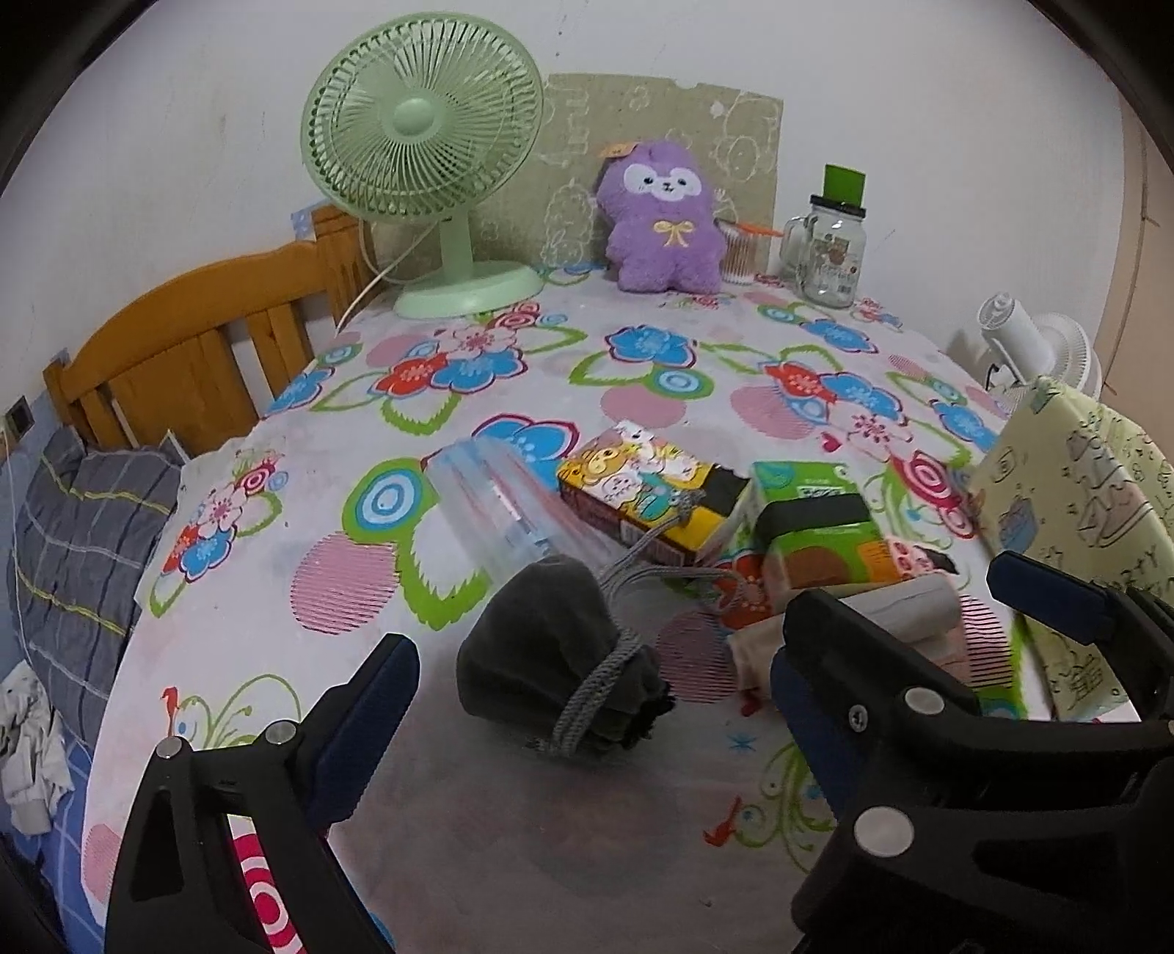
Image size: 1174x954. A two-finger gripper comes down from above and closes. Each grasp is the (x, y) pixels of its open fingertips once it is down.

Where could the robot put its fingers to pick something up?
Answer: [[428, 725], [617, 577]]

